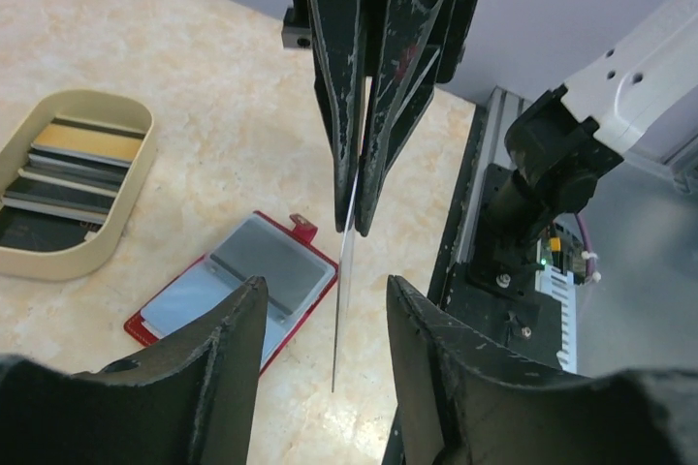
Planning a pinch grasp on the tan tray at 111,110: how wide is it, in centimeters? 12.0 cm
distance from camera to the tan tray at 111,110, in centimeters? 40.4 cm
